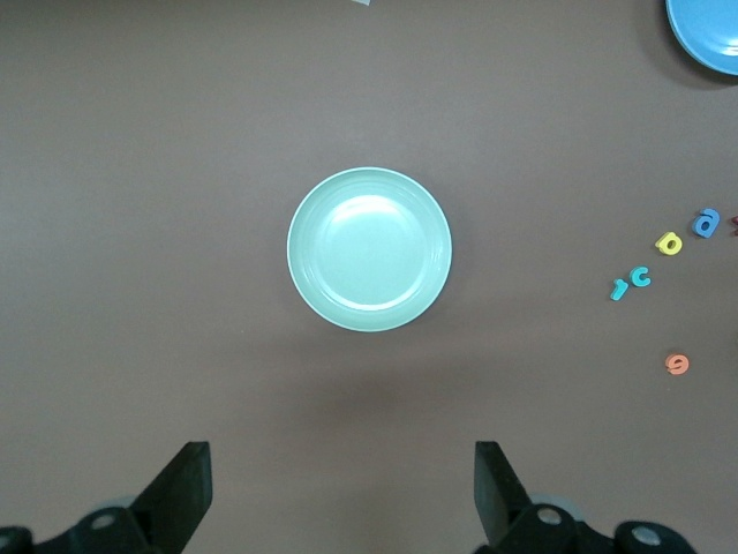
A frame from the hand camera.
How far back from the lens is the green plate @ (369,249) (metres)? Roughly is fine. 0.56 metres
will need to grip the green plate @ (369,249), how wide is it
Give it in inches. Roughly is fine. 8 inches
